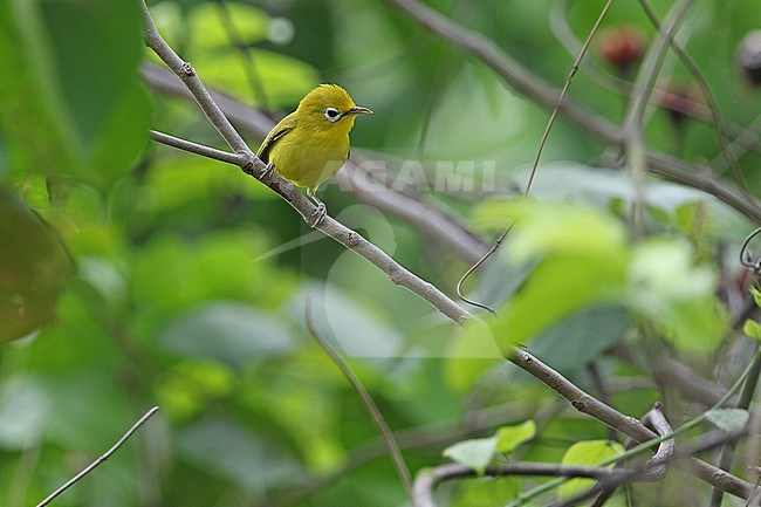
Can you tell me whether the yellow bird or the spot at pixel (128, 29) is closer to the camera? spot at pixel (128, 29)
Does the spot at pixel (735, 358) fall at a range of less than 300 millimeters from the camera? no
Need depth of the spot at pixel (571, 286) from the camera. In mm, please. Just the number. 347
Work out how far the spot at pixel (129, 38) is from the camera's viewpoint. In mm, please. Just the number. 343
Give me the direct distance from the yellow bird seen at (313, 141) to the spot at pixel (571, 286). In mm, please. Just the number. 302
